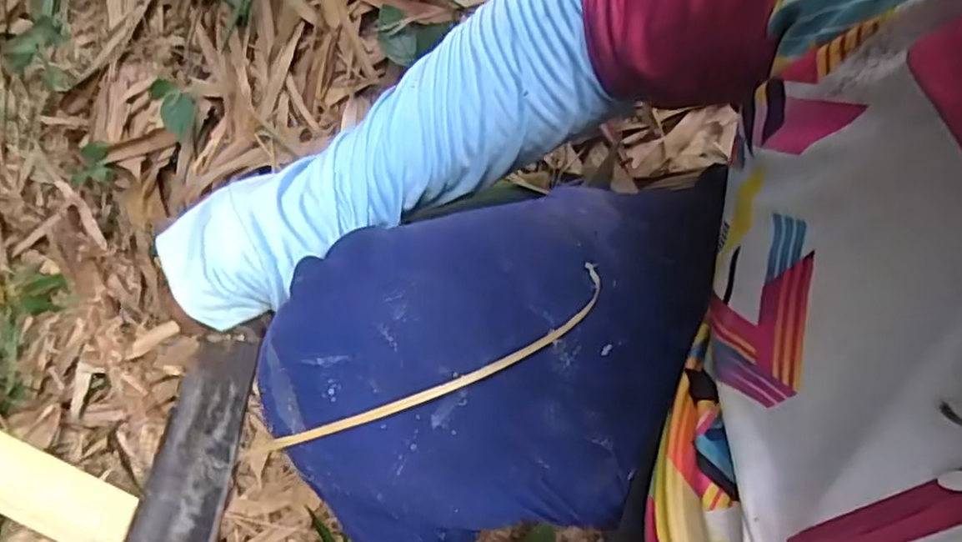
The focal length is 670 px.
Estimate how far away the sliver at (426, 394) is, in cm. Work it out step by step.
Edge pixels: (266, 452), (596, 264)
Physical span: about 17.4 cm
Span in pixels = sqrt((596 - 266)^2 + (452 - 264)^2) = 380 px
Distance from the camera = focal length * physical span / span in pixels = 670 * 17.4 / 380 = 30.7 cm
